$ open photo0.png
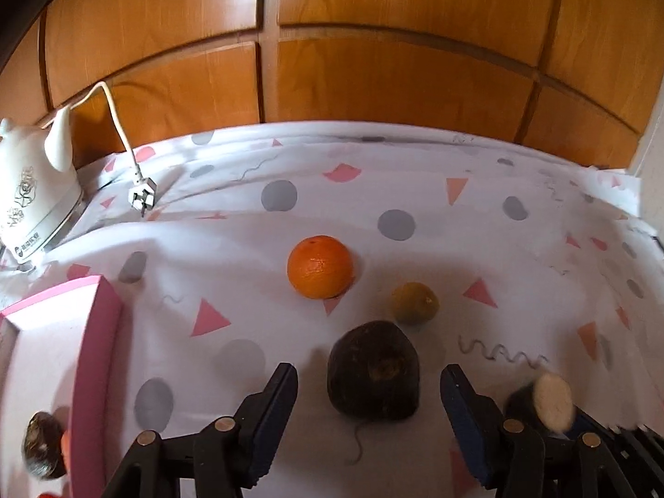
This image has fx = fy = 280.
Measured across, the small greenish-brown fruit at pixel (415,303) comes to 2.8 centimeters.
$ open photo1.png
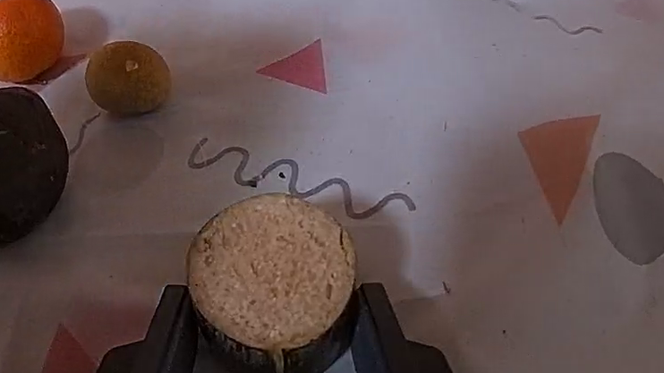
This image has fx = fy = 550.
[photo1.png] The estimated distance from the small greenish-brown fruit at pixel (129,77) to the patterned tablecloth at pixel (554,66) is 14.5 centimeters.
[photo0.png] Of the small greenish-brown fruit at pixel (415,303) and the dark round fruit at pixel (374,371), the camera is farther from the small greenish-brown fruit.
